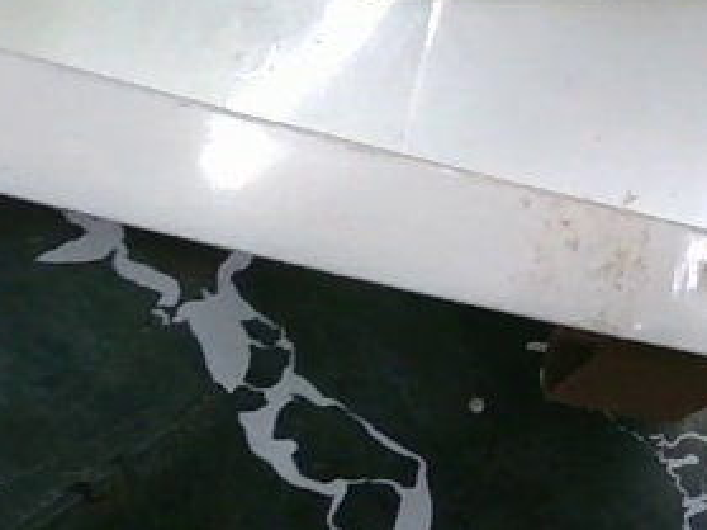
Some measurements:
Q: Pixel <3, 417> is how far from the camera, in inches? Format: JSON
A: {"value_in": 7.6}
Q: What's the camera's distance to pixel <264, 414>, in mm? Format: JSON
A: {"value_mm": 193}
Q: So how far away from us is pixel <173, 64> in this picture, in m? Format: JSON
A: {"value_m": 0.191}
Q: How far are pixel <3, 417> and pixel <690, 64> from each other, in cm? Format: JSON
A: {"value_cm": 13.1}
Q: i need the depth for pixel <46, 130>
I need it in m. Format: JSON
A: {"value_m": 0.126}
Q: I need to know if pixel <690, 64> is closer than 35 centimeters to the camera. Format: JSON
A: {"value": true}
